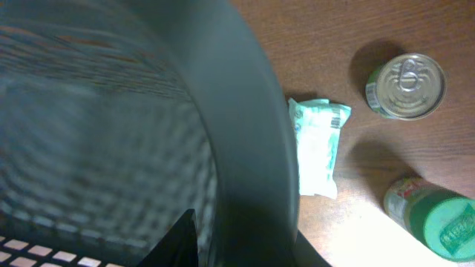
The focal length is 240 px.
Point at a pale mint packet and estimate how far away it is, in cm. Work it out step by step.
Position in the image: (319, 117)
Endpoints: (318, 193), (320, 99)
Apparent size = √((320 - 318)² + (193 - 99)²) = 94 px
Physical size ≈ 12.0 cm
Distance from the camera = focal length × physical size / apparent size = 240 × 12.0 / 94 = 30.6 cm
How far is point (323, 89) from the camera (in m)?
0.319
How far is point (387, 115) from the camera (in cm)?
29.3
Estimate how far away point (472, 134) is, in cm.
30.4
